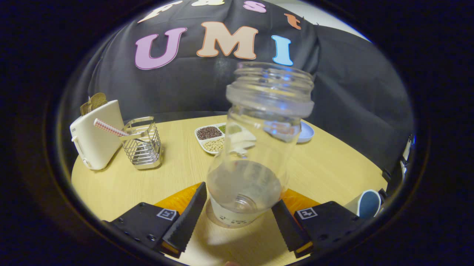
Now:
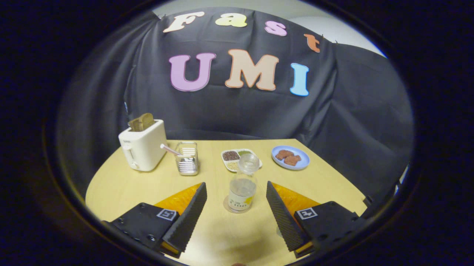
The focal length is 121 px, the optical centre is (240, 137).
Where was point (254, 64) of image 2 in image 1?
[231, 34]
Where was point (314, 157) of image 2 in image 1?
[316, 128]
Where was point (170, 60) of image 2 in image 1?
[137, 42]
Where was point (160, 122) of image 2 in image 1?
[114, 101]
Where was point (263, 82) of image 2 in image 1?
[241, 51]
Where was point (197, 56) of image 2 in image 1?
[166, 32]
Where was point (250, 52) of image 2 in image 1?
[227, 24]
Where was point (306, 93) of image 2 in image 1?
[291, 63]
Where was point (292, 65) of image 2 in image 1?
[273, 37]
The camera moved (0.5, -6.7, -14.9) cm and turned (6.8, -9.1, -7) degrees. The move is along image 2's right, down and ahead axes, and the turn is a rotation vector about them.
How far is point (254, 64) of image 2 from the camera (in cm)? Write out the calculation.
Same point in image 1: (231, 34)
Lens distortion: too large to triangulate
Depth by eye ≈ 64.3 cm
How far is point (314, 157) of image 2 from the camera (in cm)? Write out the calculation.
Same point in image 1: (316, 128)
Lens distortion: too large to triangulate
Depth by eye ≈ 57.1 cm
